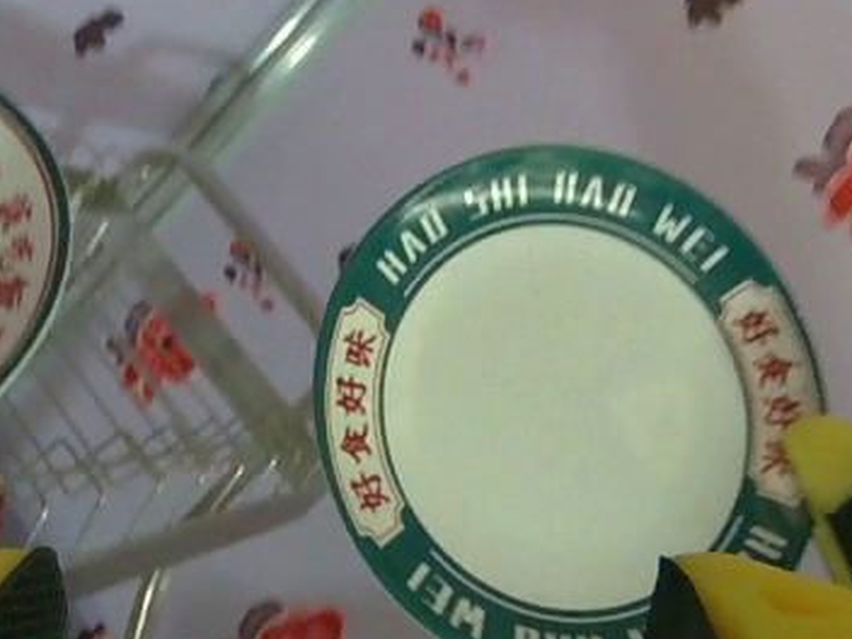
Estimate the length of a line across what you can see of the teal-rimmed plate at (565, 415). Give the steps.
True size ≈ 17.5 cm
Opposite edges: (363, 555), (767, 258)
Size in pixels = √((767 - 363)² + (555 - 258)²) = 501 px
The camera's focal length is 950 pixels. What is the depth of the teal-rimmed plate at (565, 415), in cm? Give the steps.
Depth = focal length · true size / size in pixels = 950 · 17.5 / 501 = 33.2 cm
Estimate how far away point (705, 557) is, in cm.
8.6
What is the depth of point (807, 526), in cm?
31.1
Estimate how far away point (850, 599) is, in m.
0.078
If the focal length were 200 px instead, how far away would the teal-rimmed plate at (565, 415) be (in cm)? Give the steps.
Depth = focal length · true size / size in pixels = 200 · 17.5 / 501 = 7.0 cm
